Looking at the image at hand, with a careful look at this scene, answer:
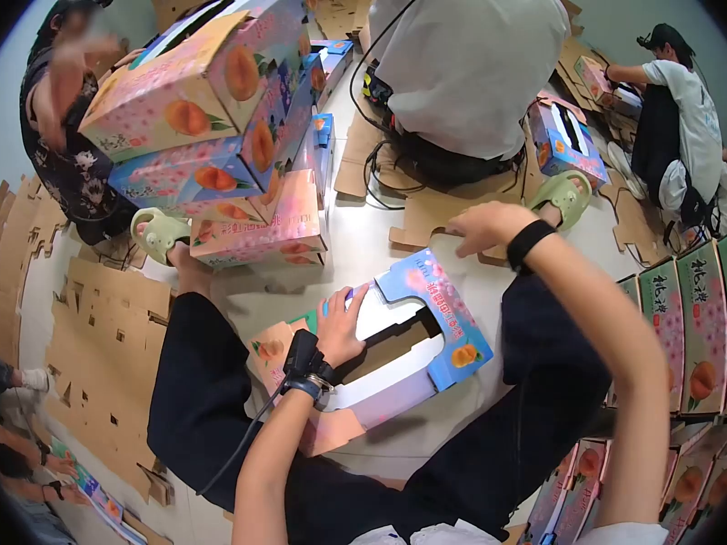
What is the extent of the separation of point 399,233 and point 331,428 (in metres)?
0.429

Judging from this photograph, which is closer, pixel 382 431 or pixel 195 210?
pixel 195 210

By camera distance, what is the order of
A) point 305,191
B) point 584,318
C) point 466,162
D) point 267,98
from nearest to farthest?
point 584,318 → point 267,98 → point 305,191 → point 466,162

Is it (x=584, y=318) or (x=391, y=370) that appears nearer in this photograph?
(x=584, y=318)

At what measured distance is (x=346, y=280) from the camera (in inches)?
23.90

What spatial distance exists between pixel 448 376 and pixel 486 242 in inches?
10.32

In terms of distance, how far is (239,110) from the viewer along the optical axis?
0.227 m

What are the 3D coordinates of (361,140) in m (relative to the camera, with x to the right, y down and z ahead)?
(-0.006, -0.363, 0.708)

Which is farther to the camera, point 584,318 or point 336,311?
point 336,311

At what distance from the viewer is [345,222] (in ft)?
2.138

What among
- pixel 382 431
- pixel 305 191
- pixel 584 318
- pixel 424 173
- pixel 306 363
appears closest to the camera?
pixel 584 318

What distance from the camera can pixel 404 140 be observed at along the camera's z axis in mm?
628

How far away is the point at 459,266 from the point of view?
62.1 cm

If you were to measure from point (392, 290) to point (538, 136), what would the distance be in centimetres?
77.3

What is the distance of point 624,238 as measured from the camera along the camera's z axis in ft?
2.109

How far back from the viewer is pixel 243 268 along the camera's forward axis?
24.82 inches

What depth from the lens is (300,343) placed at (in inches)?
14.86

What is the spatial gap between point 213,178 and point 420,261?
1.248 feet

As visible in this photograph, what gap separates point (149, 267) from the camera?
24.71 inches

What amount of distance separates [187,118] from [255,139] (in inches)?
3.63

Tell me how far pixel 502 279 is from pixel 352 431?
46.5cm

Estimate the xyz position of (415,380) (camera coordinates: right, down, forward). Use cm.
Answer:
(8.9, 18.7, 45.3)

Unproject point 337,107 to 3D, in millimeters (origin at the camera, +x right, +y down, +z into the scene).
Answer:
(-84, -536, 792)
